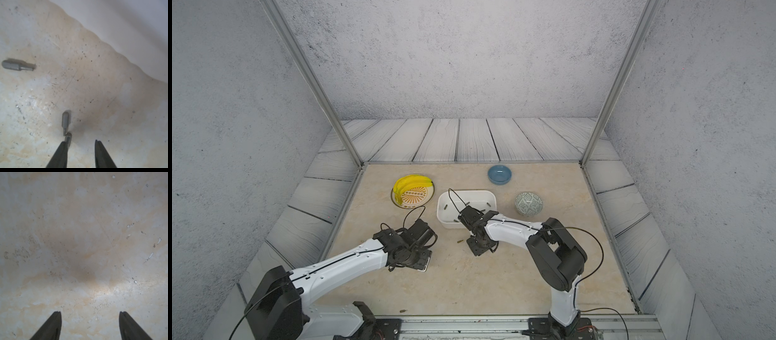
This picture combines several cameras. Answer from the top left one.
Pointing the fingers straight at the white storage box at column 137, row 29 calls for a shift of 1.9 inches right and 3.7 inches up.
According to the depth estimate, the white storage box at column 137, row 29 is 3.2 inches from the camera.
